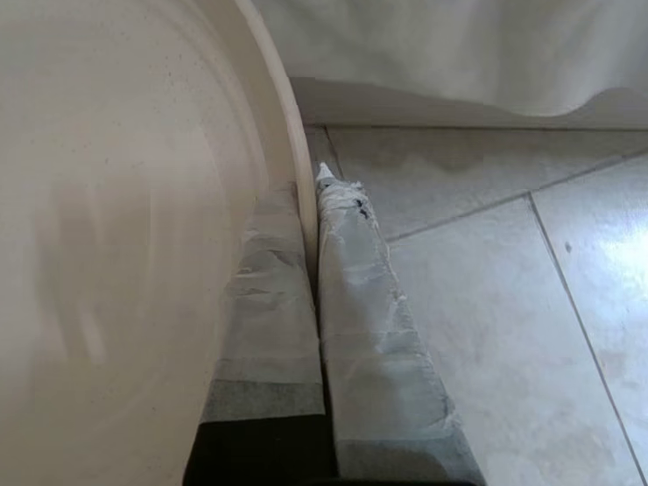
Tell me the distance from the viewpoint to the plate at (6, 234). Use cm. Roughly 17.2 cm.
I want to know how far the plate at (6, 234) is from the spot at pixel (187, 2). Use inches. Approximately 3.7 in.
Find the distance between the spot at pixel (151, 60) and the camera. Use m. Looks like 0.152 m.
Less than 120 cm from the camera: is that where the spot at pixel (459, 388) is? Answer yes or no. yes
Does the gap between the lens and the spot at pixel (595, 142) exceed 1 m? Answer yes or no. no
